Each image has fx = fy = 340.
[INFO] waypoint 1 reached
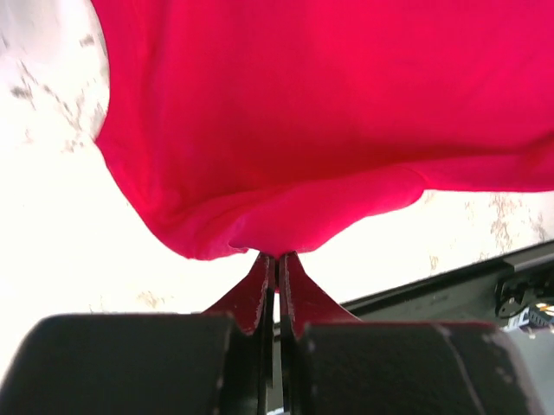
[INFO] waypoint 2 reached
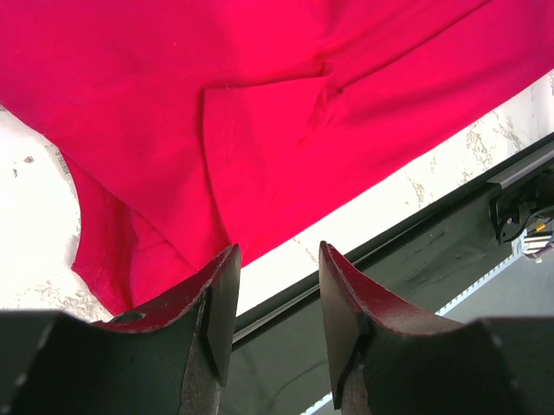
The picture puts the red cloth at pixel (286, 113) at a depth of 27.6 centimeters.
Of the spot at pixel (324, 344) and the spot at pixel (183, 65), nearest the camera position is the spot at pixel (183, 65).
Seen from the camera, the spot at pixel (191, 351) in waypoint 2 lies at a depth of 6.8 centimeters.
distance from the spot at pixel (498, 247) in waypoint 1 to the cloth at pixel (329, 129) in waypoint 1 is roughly 30.8 centimeters
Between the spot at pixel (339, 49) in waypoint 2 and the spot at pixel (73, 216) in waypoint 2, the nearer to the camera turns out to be the spot at pixel (73, 216) in waypoint 2.
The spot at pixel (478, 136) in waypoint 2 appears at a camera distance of 39.9 centimeters.
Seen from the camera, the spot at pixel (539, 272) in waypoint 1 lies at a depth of 48.3 centimeters.
